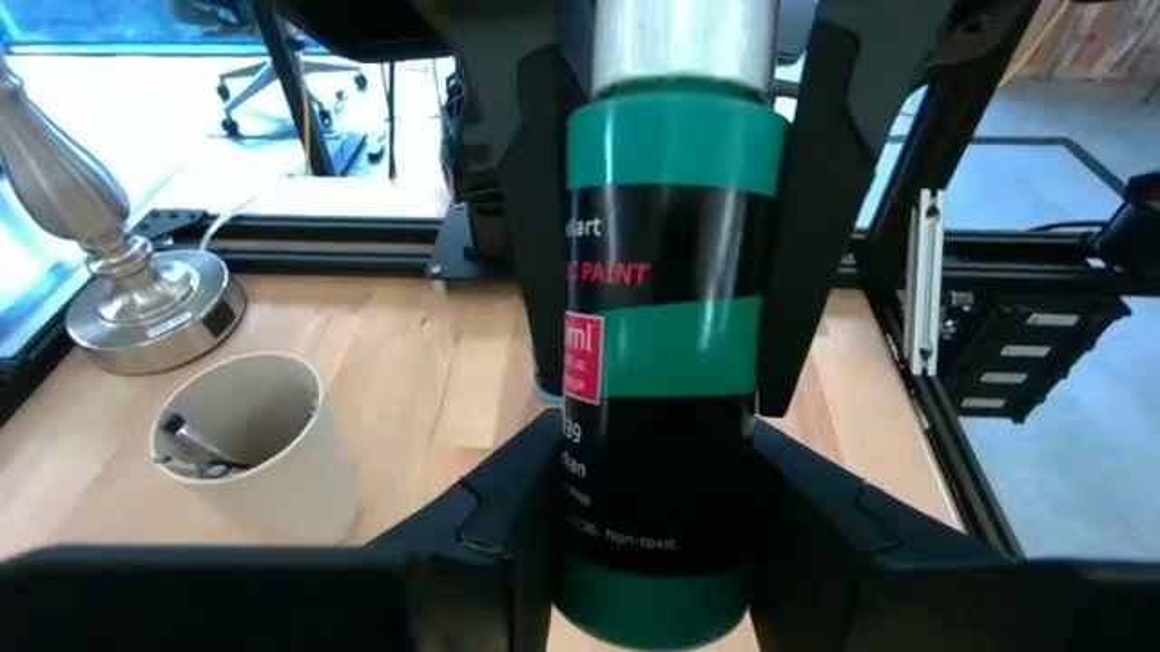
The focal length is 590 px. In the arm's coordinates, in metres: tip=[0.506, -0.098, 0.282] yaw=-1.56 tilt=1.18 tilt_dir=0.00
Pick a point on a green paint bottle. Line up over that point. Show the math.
Green paint bottle: at (664, 345)
Where the gripper would land: (639, 433)
Gap right in the image: about 0.000 m
Gap up in the image: about -0.013 m (measured parallel to the ground, though from here the point appears above the landing spot)
Image right, in the arm's axes = (cos(yaw), sin(yaw)) = (cos(-1.56), sin(-1.56)) = (0.011, -1.000)
Image up, in the arm's axes = (-sin(yaw), cos(yaw)) = (1.000, 0.011)
Move = gap right * image right + gap up * image up = 0.000 * (0.011, -1.000) + (-0.013) * (1.000, 0.011) = (-0.013, 0.000) m
New position = tip + move = (0.506, -0.098) + (-0.013, 0.000) = (0.493, -0.098) m
Distance to move = sqrt((-0.013)^2 + 0.000^2) = 0.013 m
Lined up already (within 0.02 m)? 0.013 < 0.02, so yes
